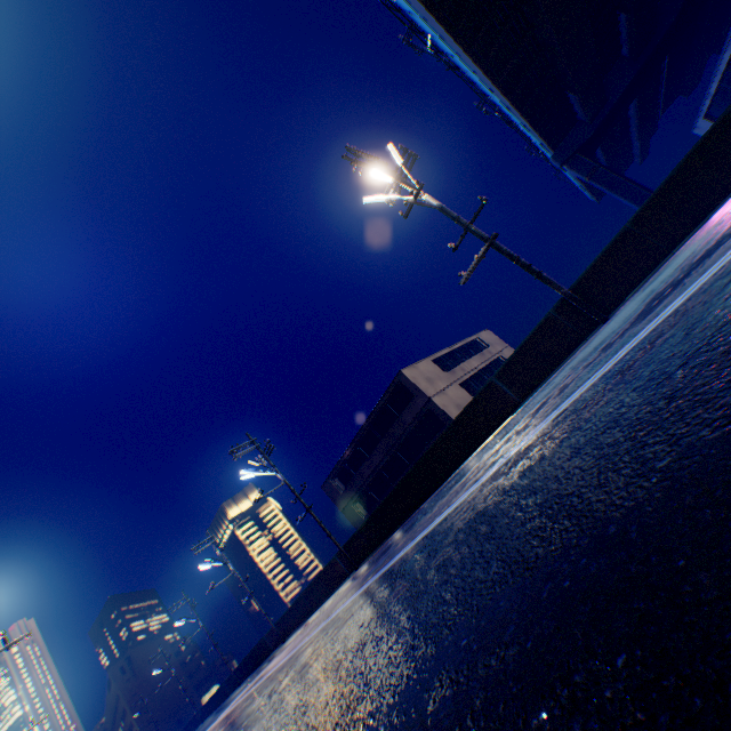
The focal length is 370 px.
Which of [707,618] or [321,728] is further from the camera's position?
[321,728]

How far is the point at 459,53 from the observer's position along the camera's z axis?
20000 mm

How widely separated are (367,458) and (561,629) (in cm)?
3123

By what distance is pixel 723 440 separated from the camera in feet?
3.54

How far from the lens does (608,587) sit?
0.98 metres

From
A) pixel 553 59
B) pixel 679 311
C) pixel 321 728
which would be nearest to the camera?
pixel 321 728

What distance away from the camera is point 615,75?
3462cm

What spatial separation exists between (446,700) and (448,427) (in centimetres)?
1322

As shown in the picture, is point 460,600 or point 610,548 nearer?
point 610,548

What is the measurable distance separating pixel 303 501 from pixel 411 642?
19521mm

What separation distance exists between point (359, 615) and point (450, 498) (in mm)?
2896

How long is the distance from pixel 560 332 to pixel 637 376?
372 inches

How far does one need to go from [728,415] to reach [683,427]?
0.20 metres

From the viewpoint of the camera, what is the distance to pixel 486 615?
4.89 ft

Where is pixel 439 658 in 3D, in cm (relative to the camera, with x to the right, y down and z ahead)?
(31, 123, 153)

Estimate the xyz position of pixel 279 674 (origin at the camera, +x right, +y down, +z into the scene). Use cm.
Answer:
(-179, 642, 760)

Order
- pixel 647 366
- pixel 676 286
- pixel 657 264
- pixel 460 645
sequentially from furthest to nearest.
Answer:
pixel 657 264
pixel 676 286
pixel 647 366
pixel 460 645

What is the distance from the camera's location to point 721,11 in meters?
46.2

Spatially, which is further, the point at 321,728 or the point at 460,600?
the point at 321,728

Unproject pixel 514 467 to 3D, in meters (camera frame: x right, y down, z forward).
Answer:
(1.51, 1.04, 3.71)

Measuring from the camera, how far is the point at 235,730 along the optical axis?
598 centimetres

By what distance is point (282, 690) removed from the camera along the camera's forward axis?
503cm

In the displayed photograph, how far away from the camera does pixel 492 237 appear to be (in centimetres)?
1102
